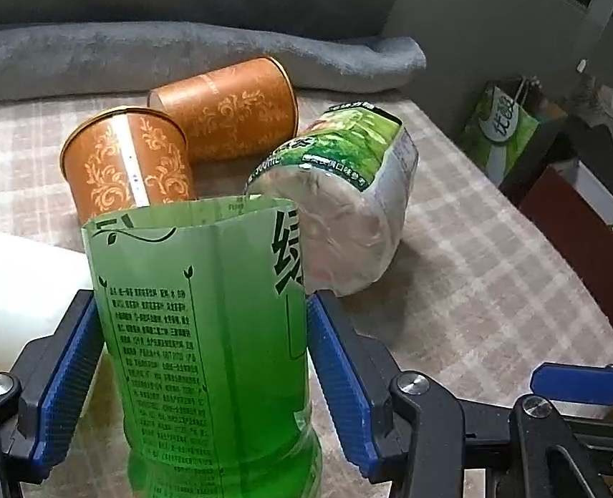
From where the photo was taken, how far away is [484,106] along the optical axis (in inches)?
26.93

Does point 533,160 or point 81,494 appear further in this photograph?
point 533,160

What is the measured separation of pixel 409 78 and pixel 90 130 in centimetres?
36.1

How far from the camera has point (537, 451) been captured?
68 mm

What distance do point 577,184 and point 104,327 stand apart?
92.1cm

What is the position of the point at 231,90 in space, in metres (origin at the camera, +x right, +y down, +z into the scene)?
(-0.045, -0.098, 0.259)

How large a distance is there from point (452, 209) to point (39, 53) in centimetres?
35.3

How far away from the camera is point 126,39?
294mm

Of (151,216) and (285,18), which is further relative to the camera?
(285,18)

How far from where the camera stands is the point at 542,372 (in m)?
0.204

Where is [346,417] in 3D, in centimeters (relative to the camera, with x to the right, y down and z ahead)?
(1.0, 3.6, 9.0)

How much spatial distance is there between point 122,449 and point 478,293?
0.246 metres

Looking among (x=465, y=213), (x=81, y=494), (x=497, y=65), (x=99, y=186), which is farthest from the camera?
(x=497, y=65)

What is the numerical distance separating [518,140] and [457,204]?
38.6 cm

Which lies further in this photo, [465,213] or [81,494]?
[465,213]

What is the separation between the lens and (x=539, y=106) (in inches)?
29.64

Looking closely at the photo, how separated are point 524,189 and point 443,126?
0.212m

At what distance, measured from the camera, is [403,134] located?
10.33 inches

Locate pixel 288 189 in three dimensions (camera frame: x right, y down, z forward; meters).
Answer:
(-0.008, -0.028, 0.207)

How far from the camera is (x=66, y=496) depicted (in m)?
0.139

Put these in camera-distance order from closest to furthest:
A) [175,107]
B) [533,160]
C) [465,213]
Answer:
1. [175,107]
2. [465,213]
3. [533,160]

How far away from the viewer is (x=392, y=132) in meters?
0.250

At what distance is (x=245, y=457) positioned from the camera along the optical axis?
0.345 ft
